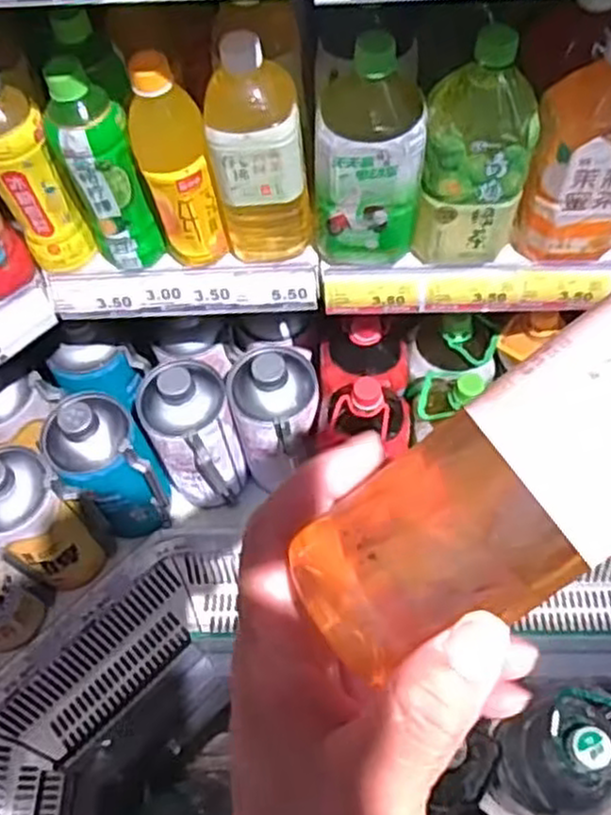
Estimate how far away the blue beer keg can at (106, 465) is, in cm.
90.9
